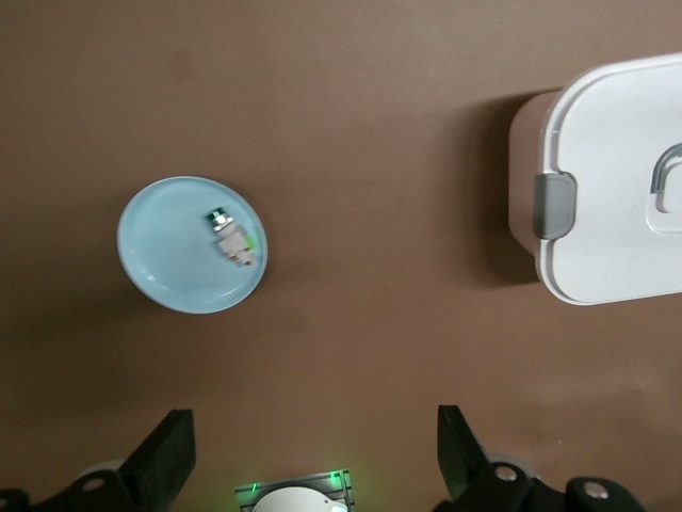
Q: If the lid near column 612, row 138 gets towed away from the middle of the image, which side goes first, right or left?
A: Right.
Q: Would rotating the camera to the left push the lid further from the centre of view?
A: Yes.
